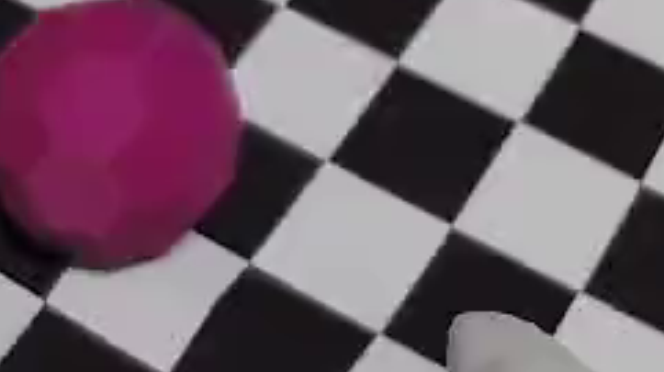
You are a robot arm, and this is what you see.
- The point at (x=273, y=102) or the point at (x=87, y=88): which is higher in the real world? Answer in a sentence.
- The one that's higher is the point at (x=87, y=88).
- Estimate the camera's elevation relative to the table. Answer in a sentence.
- The lens's height over the table is 0.180 m.
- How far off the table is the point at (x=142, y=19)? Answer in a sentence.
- Measured up from the table, the point at (x=142, y=19) is at 0.032 m.
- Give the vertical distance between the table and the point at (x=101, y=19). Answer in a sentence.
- Measured up from the table, the point at (x=101, y=19) is at 0.032 m.
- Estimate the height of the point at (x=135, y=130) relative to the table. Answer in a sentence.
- The point at (x=135, y=130) is 0.030 m above the table.
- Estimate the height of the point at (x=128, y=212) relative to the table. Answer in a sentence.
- Measured up from the table, the point at (x=128, y=212) is at 0.022 m.
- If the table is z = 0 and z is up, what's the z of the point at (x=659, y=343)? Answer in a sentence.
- Measured up from the table, the point at (x=659, y=343) is at 0.000 m.
